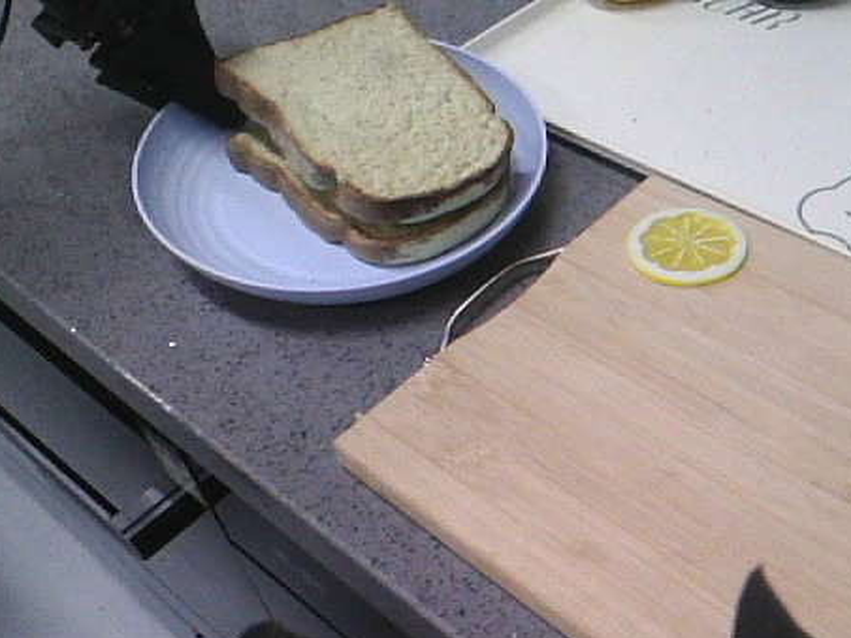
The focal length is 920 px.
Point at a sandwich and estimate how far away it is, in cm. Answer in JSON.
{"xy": [381, 142], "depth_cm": 47.5}
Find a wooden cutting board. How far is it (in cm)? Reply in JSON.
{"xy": [633, 441], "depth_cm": 39.1}
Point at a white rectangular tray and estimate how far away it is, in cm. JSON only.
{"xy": [825, 117], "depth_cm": 55.0}
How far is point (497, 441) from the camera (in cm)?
39.7
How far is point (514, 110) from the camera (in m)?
0.534
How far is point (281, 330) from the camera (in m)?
0.472
